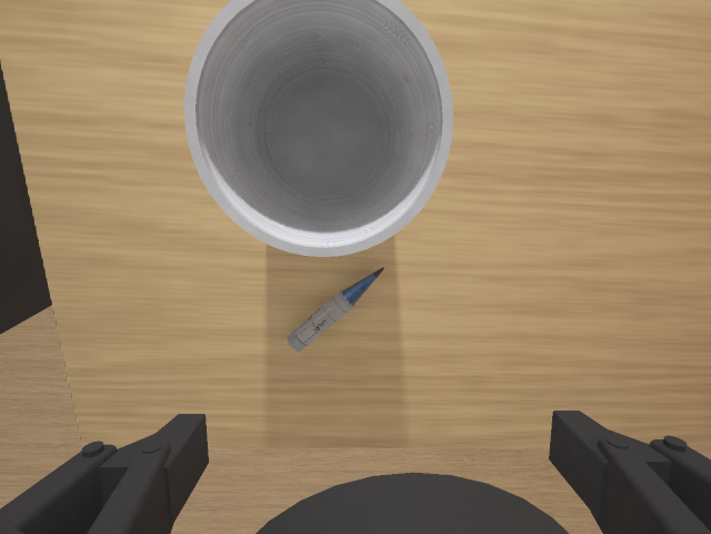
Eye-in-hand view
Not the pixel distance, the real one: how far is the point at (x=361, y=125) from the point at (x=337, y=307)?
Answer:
approx. 15.1 centimeters
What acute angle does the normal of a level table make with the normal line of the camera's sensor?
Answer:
approx. 19 deg
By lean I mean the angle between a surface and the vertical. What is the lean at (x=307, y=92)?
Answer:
approx. 90 deg
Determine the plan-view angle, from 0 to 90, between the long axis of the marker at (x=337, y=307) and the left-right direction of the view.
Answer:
approx. 41 deg
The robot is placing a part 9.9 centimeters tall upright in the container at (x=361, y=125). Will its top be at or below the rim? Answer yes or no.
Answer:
yes
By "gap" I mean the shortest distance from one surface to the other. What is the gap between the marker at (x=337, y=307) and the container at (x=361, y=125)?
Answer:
approx. 6.8 centimeters
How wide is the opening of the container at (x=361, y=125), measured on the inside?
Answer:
approx. 9.3 centimeters
